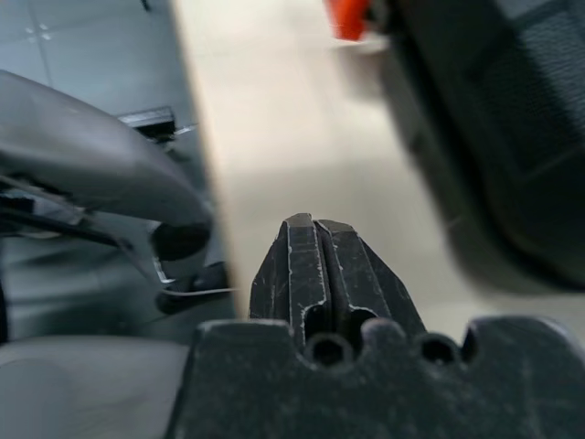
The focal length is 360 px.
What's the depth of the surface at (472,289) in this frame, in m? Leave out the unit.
0.143
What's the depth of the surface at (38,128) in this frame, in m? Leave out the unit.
0.299
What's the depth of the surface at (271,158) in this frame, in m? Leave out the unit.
0.154
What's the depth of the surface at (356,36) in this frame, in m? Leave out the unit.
0.161
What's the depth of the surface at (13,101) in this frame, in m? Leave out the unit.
0.288
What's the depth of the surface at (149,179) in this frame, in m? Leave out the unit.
0.397
